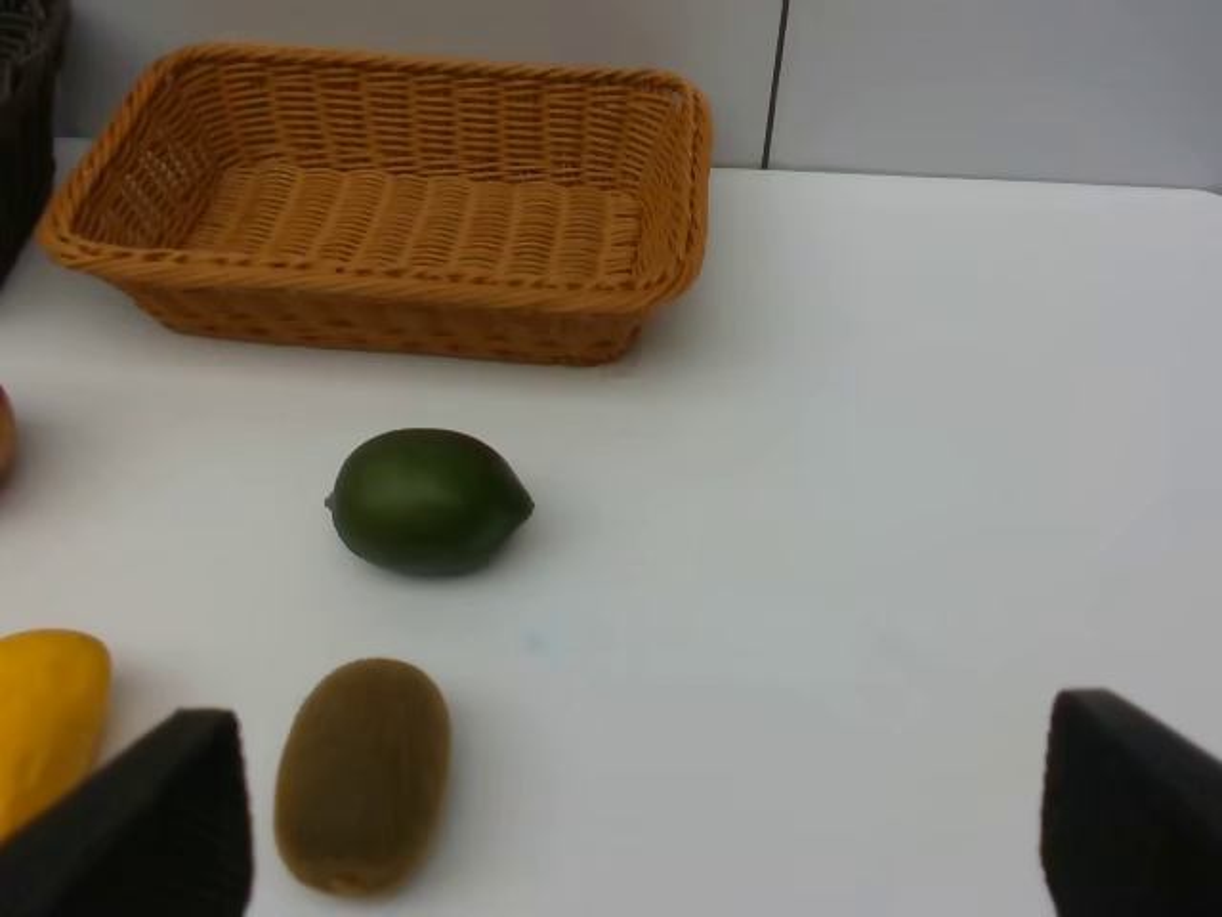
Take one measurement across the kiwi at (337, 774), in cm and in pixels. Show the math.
Physical size: about 5.3 cm
Edge pixels: (280, 767), (444, 788)
Apparent size = sqrt((444 - 280)^2 + (788 - 767)^2) = 165 px
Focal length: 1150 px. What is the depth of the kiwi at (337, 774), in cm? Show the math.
Distance from the camera = focal length * physical size / apparent size = 1150 * 5.3 / 165 = 36.9 cm
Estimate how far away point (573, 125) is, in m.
0.632
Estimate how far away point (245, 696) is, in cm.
43.7
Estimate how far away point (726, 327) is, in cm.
58.5
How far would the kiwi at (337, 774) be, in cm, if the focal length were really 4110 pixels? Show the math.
Distance from the camera = focal length * physical size / apparent size = 4110 * 5.3 / 165 = 132.0 cm
